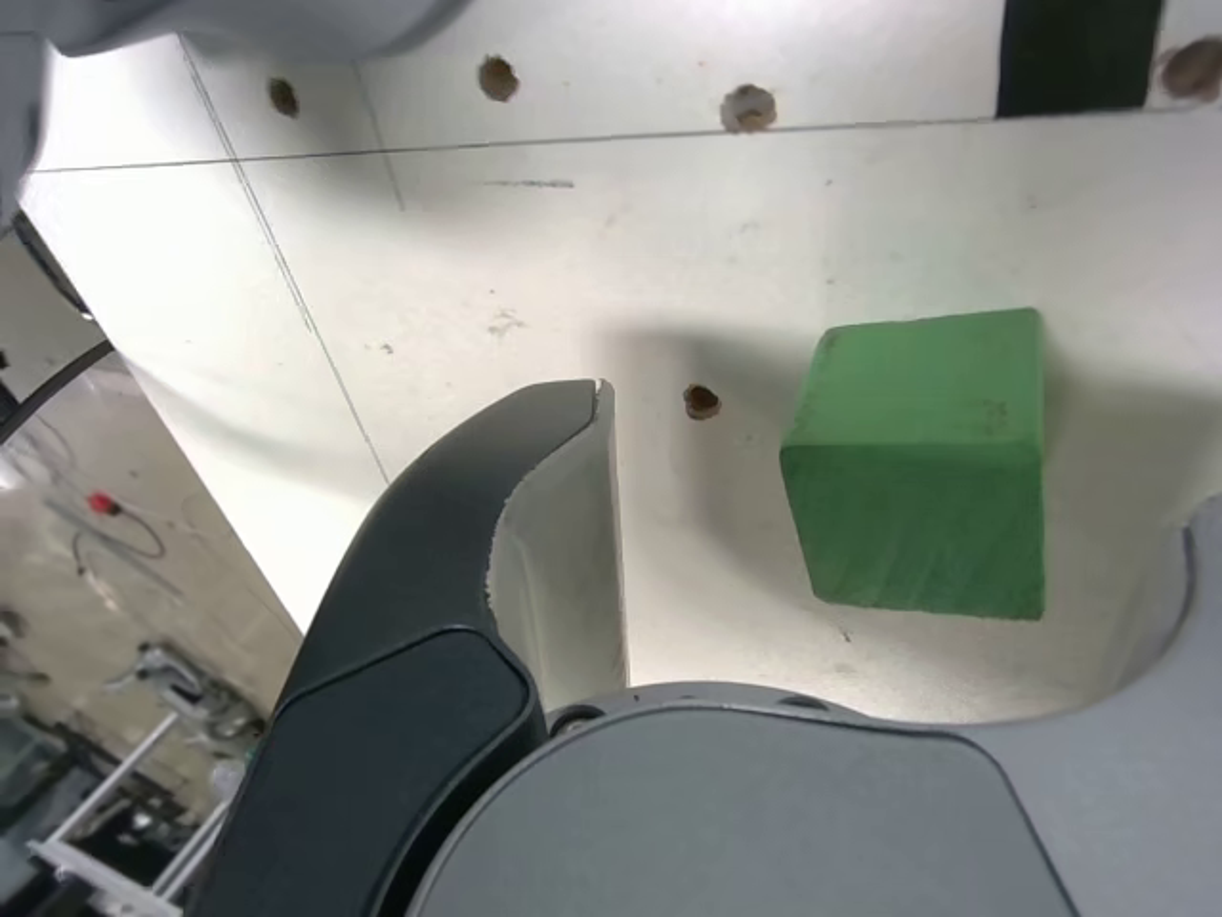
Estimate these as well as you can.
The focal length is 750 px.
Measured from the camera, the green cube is 4.7 in away.
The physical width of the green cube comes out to 1.6 in.
